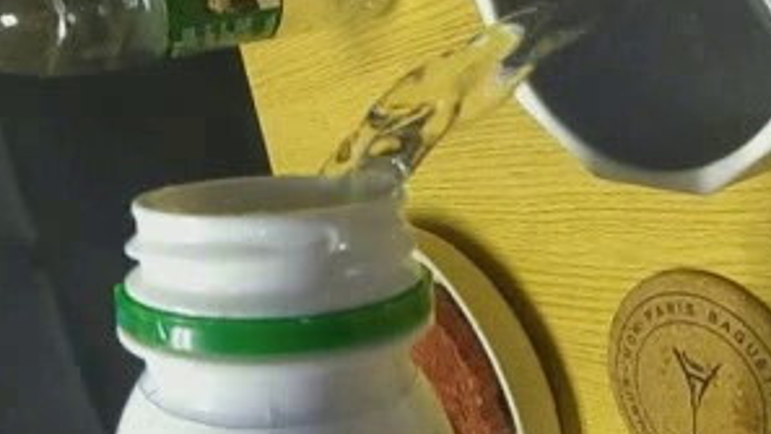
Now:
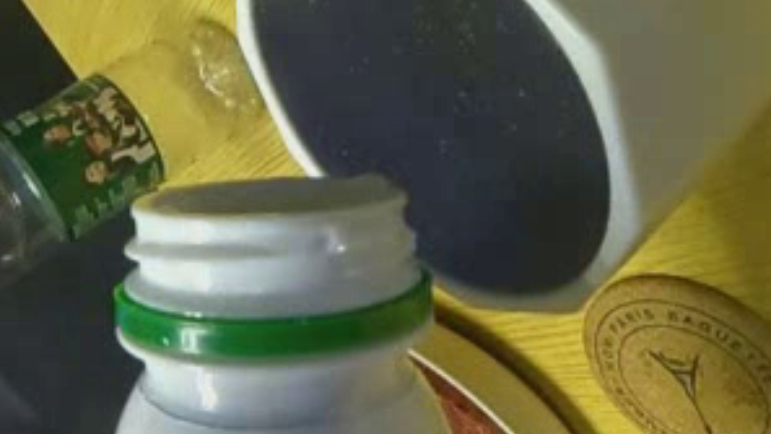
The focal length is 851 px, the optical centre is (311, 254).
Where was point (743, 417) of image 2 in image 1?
out of view
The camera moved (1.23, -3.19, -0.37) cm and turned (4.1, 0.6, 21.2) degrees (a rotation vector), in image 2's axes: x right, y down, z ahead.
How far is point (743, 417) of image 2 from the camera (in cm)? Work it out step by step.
Same point in image 1: out of view, so can't triangulate
Estimated depth ≈ 27.3 cm
